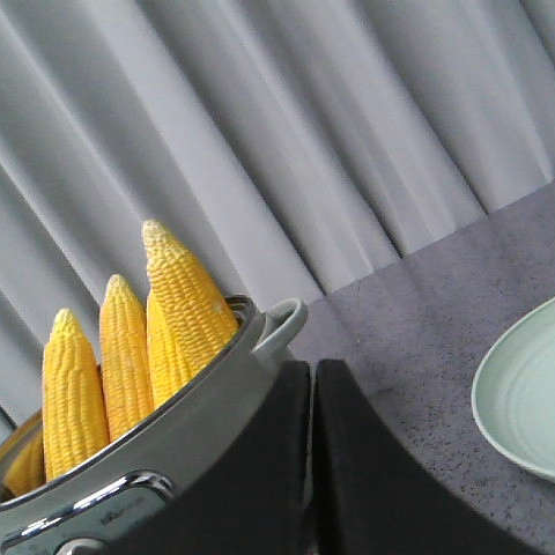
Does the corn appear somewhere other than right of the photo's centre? yes
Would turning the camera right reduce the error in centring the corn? no
